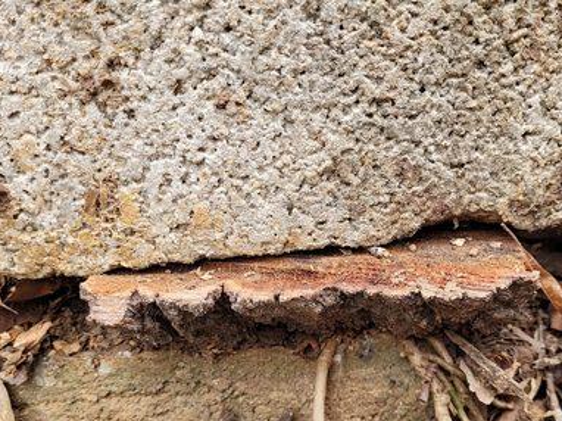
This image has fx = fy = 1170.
### Range to the decaying wood plank near 328,289? Give it in metres. Number only.
0.50

### Range to pixel 75,100? Give it in metres. Number only.
0.49

### Range to pixel 412,144? Give it in metres. Number only.
0.51

### Range to pixel 414,122? Give it in metres. Number only.
0.51

